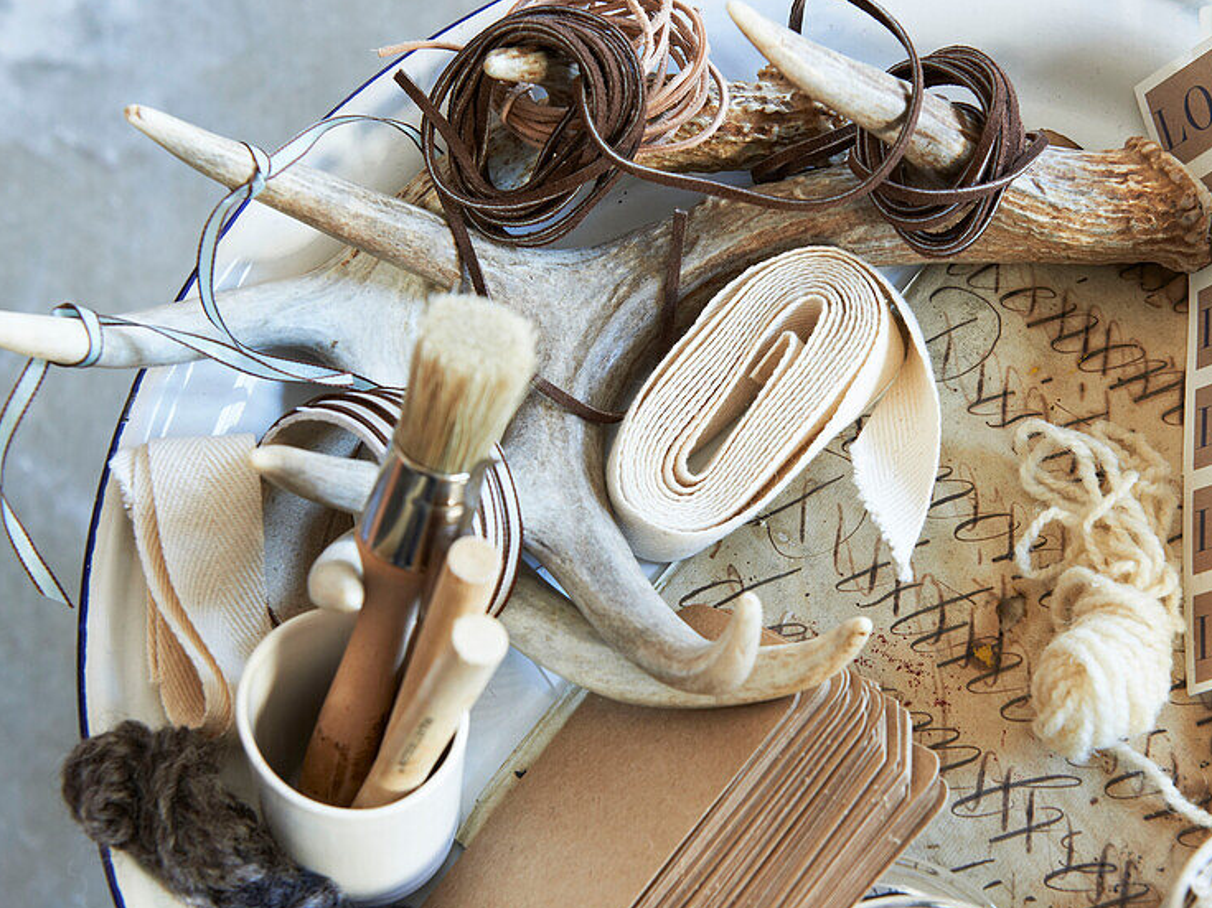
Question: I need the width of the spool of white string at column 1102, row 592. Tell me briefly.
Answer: About 1.9 in across.

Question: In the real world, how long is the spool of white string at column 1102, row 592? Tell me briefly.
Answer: 4.8 in, roughly.

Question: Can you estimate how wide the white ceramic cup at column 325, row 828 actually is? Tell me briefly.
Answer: Close to 2.3 in.

